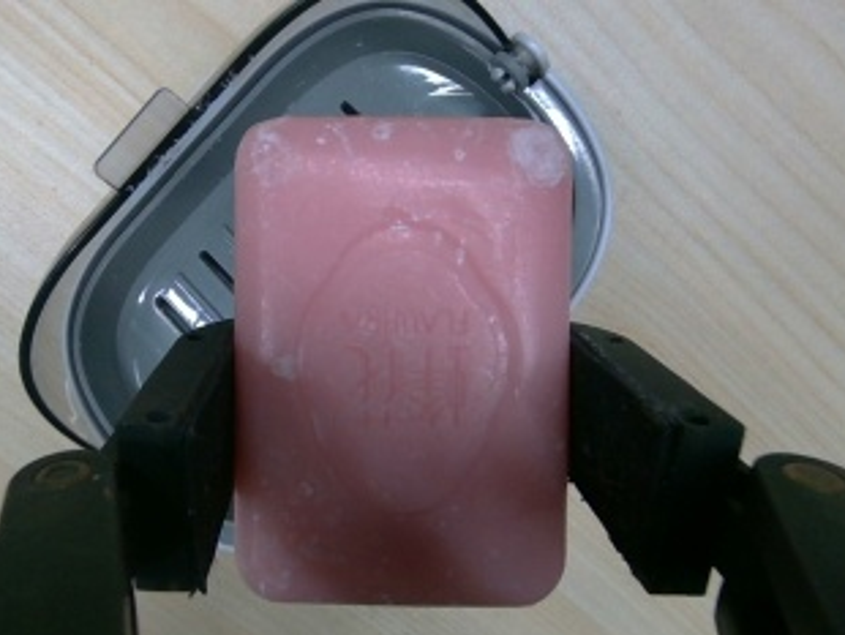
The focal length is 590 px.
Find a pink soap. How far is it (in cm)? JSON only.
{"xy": [404, 227], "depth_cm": 8.4}
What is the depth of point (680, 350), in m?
0.185
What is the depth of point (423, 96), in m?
0.139
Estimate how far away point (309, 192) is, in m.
0.084
